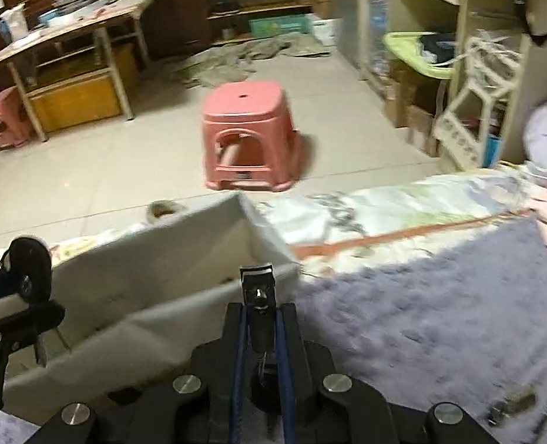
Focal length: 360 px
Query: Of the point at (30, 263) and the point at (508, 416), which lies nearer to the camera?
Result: The point at (30, 263).
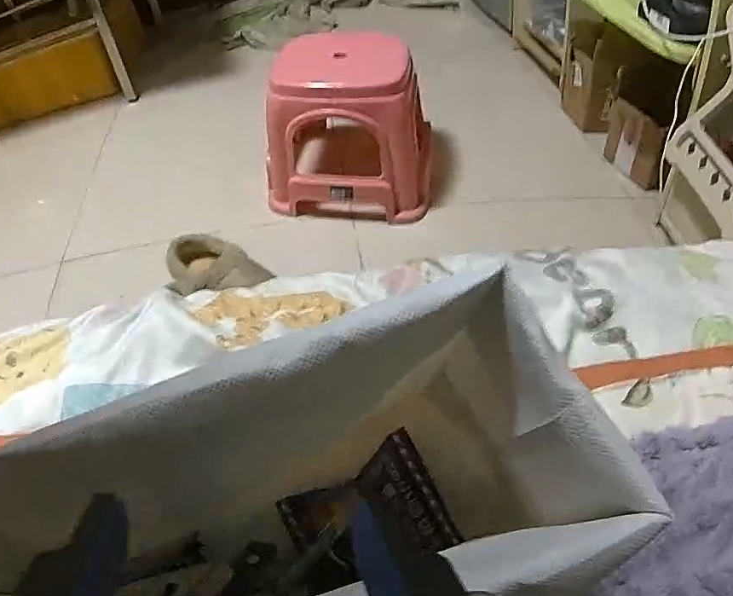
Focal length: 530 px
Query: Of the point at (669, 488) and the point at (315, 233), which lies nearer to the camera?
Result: The point at (669, 488).
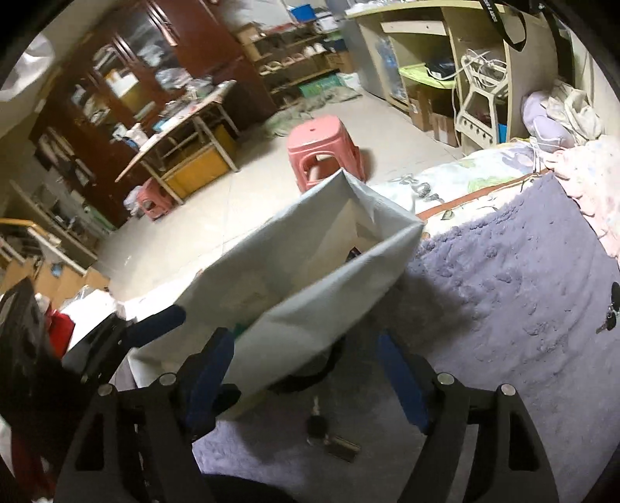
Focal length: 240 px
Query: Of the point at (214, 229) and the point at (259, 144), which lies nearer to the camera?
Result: The point at (214, 229).
